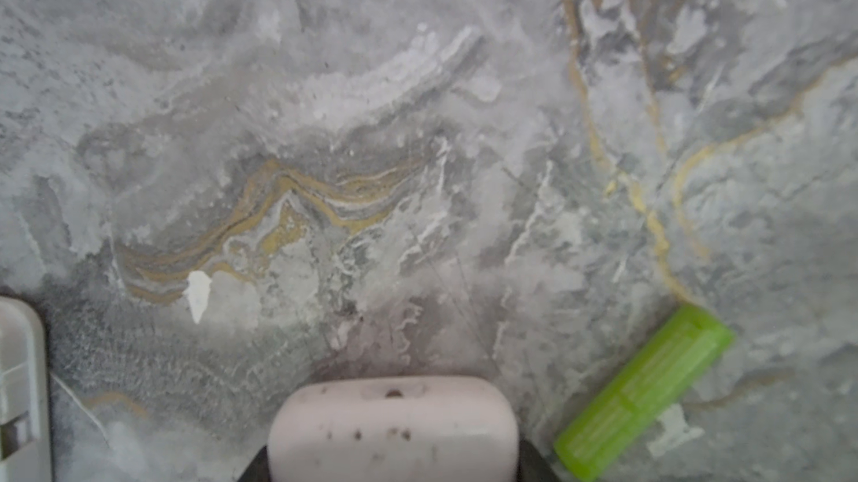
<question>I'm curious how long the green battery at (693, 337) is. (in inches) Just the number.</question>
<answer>1.7</answer>
